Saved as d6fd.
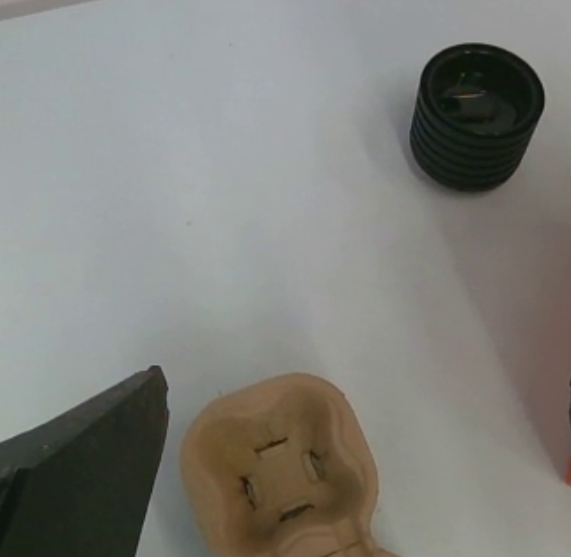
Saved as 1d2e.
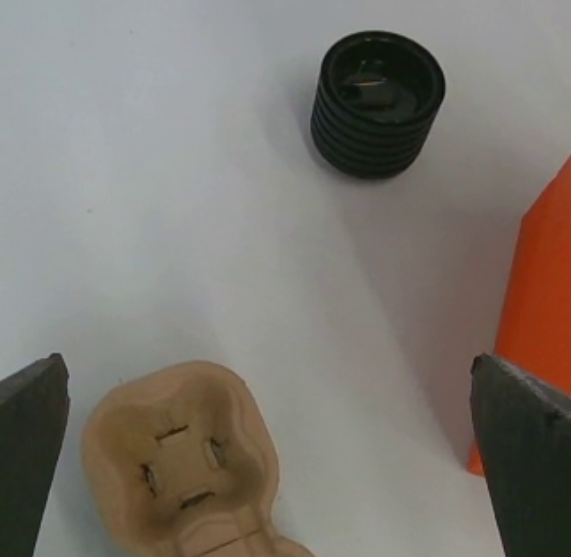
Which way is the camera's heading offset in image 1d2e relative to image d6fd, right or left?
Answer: Right.
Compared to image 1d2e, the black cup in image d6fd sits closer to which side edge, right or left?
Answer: Right.
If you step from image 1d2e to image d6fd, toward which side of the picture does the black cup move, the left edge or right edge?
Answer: Right edge.
